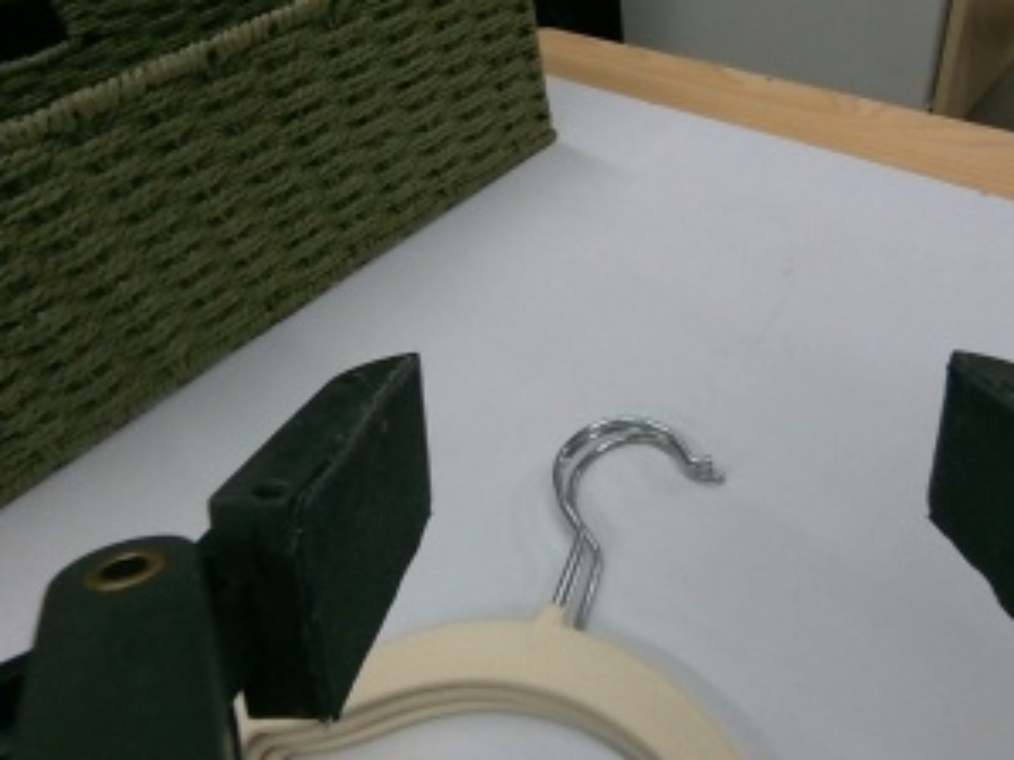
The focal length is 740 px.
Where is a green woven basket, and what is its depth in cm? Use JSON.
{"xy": [133, 222], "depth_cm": 27.6}
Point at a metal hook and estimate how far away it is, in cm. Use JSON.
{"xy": [608, 432], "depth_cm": 27.2}
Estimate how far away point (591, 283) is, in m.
0.335
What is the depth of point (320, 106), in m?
0.314
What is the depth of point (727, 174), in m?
0.383
